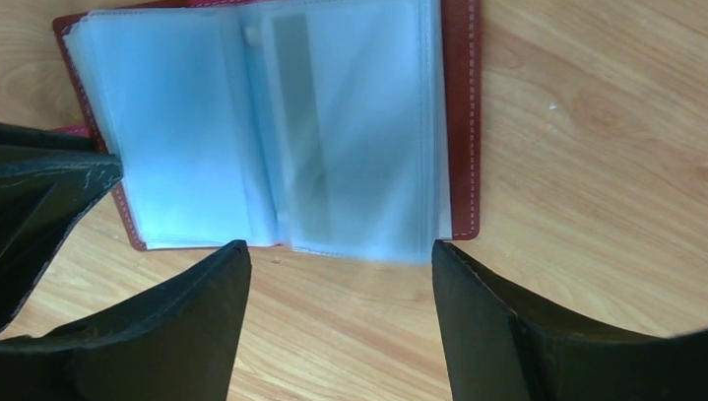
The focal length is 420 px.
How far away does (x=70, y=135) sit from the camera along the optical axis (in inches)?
6.33

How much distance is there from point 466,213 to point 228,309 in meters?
0.102

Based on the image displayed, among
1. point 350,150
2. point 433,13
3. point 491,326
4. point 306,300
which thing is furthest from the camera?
point 306,300

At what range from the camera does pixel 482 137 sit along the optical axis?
0.533 feet

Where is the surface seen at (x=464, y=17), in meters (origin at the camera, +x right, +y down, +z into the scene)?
(0.038, -0.063, 0.146)

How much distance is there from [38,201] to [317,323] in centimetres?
12.8

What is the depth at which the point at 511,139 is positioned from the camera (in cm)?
16.2

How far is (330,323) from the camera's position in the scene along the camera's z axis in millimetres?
207

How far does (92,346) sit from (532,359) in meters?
0.067

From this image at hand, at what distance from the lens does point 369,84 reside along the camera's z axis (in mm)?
146

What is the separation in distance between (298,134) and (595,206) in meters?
0.120

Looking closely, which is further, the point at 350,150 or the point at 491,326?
the point at 350,150

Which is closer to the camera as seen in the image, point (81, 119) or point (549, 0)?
point (549, 0)

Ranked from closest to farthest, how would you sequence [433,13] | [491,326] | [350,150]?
[491,326] → [433,13] → [350,150]

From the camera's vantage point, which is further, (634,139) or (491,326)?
(634,139)

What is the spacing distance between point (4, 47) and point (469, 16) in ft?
0.603

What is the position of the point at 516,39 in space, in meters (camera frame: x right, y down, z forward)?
(0.056, -0.056, 0.148)

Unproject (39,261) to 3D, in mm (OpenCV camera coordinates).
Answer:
(-112, 22, 145)

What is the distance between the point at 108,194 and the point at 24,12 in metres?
0.079

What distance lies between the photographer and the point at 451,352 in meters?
0.121

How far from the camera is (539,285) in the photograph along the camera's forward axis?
0.186 metres

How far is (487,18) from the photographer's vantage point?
0.479 feet

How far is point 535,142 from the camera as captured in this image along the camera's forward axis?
0.161 metres
